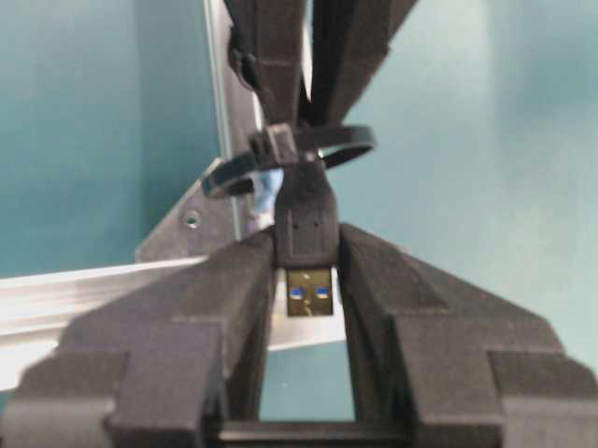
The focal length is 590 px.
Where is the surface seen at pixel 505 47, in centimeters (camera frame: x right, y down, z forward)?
(8.6, -6.8, 23.3)

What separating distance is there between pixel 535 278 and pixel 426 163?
0.112m

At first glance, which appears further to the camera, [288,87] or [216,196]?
[216,196]

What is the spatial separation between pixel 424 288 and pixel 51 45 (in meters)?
0.168

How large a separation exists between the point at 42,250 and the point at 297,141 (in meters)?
0.118

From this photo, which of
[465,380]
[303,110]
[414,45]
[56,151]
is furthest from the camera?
[414,45]

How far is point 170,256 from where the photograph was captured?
0.586 feet

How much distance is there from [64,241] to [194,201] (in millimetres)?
49

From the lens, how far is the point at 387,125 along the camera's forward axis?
221 millimetres

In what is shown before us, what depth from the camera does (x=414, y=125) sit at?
0.731 ft

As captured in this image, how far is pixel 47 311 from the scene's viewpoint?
4.11 inches

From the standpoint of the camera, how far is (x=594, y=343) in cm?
8.9

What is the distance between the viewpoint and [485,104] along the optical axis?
229 mm

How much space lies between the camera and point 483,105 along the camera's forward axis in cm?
22.9

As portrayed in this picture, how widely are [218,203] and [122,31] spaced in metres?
0.075

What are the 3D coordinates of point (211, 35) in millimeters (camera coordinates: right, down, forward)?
(-27, -65, 207)

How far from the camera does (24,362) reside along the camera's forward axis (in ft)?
0.314

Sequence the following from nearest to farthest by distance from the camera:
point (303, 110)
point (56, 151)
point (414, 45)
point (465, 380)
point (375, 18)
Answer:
1. point (465, 380)
2. point (375, 18)
3. point (303, 110)
4. point (56, 151)
5. point (414, 45)

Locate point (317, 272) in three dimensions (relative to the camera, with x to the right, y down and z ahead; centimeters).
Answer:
(0.6, 1.1, 12.9)

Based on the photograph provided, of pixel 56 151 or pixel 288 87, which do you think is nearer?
pixel 288 87

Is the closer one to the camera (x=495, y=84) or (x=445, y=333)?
(x=445, y=333)

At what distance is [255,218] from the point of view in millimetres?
176

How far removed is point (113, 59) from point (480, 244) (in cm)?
14.8
